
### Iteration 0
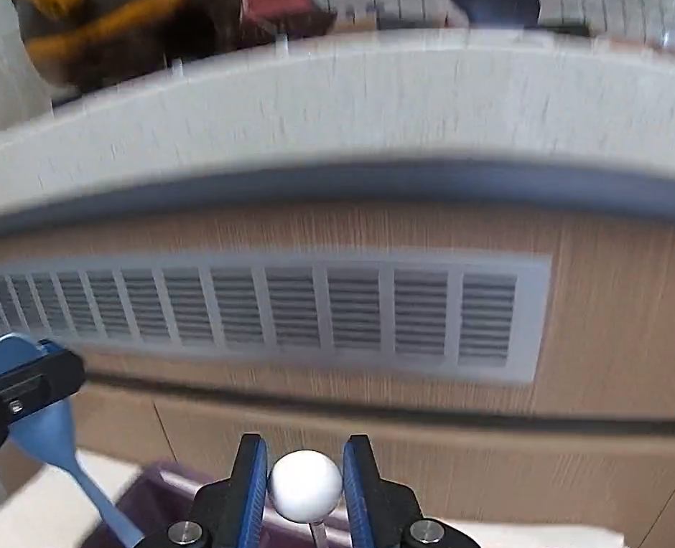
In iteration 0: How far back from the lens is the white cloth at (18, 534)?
28 cm
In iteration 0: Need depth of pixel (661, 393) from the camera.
22 cm

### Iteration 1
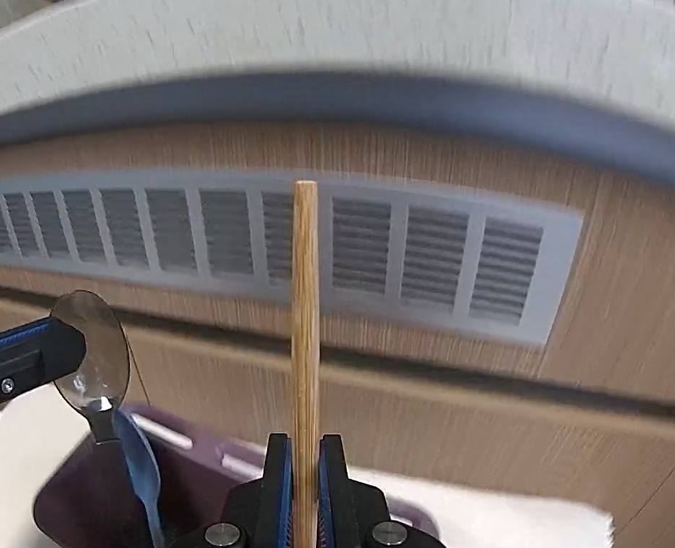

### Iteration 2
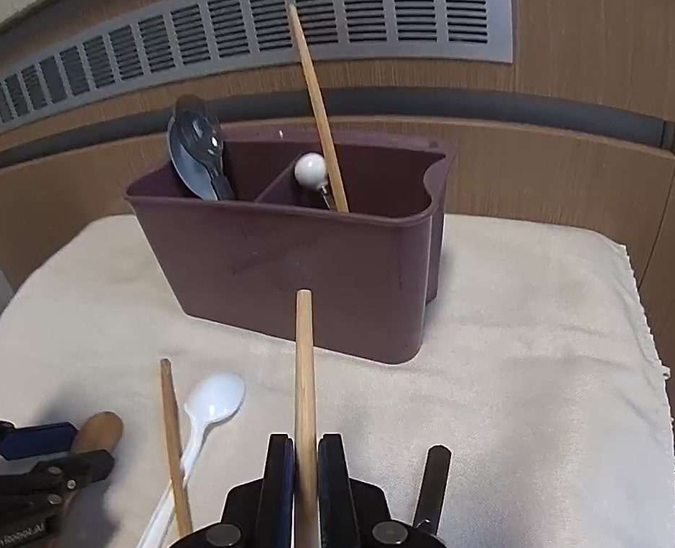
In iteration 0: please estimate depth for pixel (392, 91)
18 cm

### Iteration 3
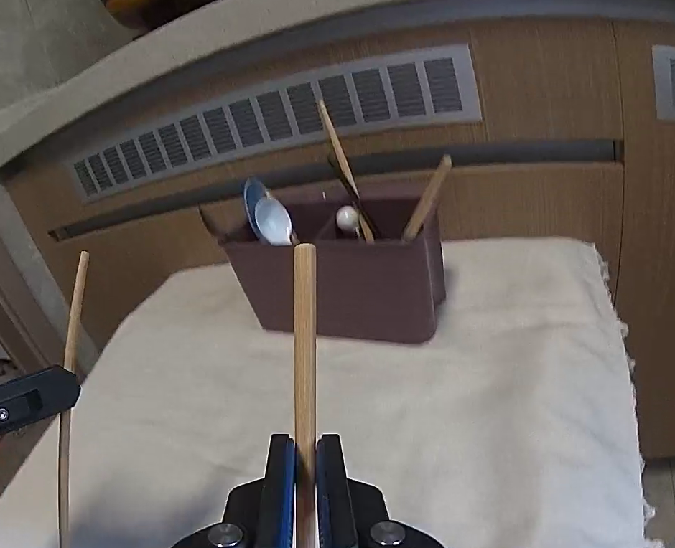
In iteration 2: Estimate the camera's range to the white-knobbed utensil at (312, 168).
26 cm
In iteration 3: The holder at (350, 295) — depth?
36 cm
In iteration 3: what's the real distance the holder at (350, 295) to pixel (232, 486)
18 cm
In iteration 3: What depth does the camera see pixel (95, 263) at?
70 cm
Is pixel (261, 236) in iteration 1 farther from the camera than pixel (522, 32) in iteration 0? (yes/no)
No
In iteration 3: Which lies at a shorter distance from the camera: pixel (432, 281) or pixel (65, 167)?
Pixel (432, 281)
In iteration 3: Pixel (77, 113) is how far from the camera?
50 cm
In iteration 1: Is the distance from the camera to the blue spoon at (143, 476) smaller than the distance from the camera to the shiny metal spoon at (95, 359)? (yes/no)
No
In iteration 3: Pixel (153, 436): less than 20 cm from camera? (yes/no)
No
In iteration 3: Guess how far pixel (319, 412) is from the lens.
33 cm
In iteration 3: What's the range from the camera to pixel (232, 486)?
28 cm
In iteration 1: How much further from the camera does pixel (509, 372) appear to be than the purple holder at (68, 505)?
6 cm
